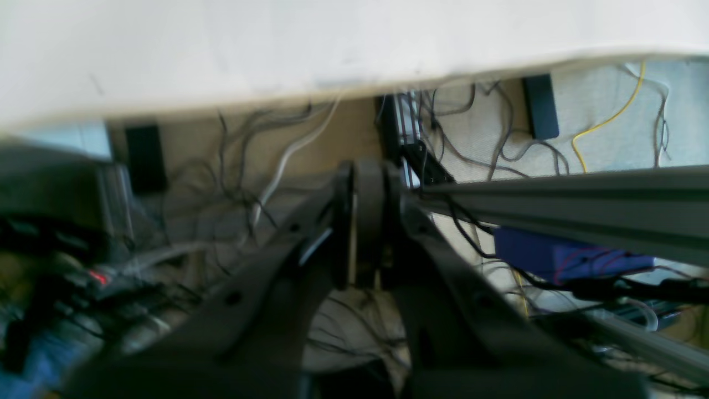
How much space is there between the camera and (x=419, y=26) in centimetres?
14.5

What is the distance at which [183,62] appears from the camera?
13.7 centimetres

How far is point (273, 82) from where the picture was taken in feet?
0.463

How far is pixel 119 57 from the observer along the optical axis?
135 mm

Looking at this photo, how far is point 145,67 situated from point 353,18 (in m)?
0.098

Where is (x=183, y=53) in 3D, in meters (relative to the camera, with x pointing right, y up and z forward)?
(-0.082, 0.069, 0.137)

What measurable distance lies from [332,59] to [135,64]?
0.291ft

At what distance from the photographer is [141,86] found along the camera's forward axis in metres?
0.135

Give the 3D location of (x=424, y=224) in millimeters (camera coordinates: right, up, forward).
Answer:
(19, -6, 89)

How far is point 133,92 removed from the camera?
0.135 meters

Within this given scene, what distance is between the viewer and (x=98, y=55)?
0.440 feet

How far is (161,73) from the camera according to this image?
5.35 inches

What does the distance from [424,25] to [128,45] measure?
137mm

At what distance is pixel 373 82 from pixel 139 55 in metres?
0.107

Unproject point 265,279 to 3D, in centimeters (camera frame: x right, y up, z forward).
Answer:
(-2.1, -1.7, 6.8)

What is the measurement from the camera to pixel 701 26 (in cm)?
15.9

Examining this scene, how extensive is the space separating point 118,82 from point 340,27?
104mm

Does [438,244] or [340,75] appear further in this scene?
[340,75]

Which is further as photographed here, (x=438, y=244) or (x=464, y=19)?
(x=464, y=19)

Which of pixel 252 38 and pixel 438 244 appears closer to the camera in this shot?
pixel 438 244
